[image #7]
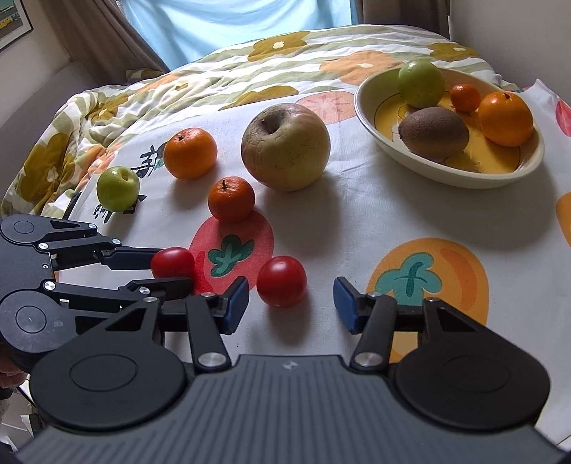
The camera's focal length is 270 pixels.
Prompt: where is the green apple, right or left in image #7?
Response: Left.

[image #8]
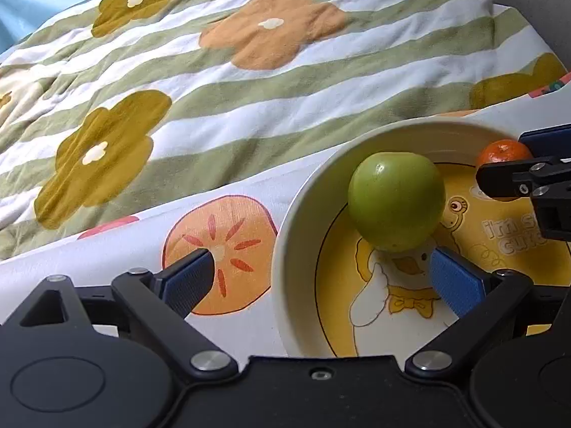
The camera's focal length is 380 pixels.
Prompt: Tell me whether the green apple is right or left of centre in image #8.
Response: Right.

